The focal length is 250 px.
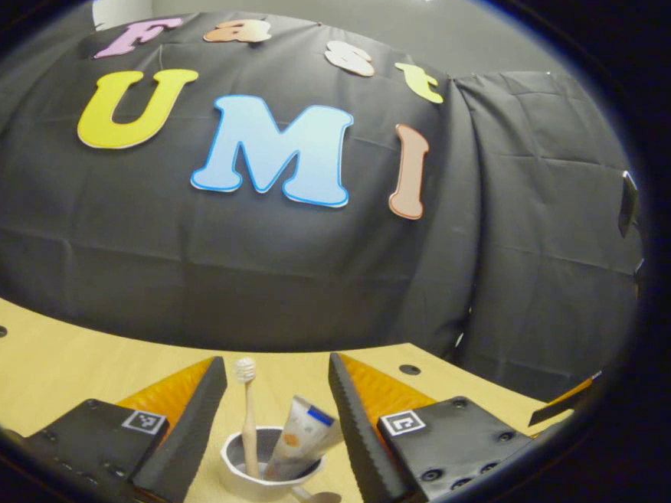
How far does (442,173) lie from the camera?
0.84 m

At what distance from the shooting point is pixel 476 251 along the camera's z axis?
0.92 metres

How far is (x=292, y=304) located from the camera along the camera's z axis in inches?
25.44

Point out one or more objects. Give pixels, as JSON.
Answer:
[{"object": "toothpaste", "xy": [302, 439]}, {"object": "toothbrush", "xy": [248, 418]}, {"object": "cup", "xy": [269, 471]}]

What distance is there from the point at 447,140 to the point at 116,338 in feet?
4.26

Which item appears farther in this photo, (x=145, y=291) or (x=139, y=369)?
(x=145, y=291)

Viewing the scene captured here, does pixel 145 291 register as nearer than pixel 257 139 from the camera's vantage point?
Yes

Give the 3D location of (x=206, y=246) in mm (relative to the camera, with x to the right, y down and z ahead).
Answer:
(-314, -13, 542)

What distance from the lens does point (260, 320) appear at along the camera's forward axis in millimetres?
609

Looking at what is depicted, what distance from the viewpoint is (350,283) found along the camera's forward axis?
710 mm

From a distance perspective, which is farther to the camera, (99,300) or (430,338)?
(430,338)

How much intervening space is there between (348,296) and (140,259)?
585 mm

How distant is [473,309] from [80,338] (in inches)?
49.40

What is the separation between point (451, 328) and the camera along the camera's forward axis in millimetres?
912

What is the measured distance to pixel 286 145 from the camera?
62.4 centimetres

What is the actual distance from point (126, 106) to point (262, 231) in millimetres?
642

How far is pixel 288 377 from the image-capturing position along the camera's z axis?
0.41m

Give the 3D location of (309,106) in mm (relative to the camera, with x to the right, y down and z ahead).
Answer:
(-53, -523, 651)
